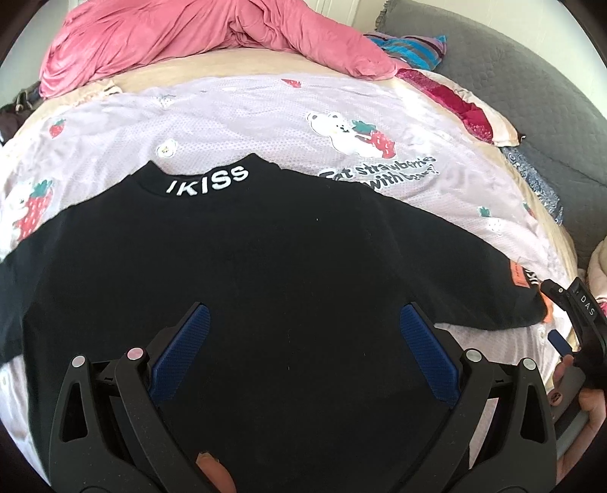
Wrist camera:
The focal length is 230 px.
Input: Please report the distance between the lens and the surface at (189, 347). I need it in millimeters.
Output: 85 mm
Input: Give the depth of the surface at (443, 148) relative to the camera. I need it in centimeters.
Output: 41.6 cm
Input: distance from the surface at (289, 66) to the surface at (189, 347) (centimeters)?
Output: 79.8 cm
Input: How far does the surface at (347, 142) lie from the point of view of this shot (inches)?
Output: 13.3 in
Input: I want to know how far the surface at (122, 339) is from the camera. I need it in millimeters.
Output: 128 mm
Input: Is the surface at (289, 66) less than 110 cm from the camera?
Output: yep
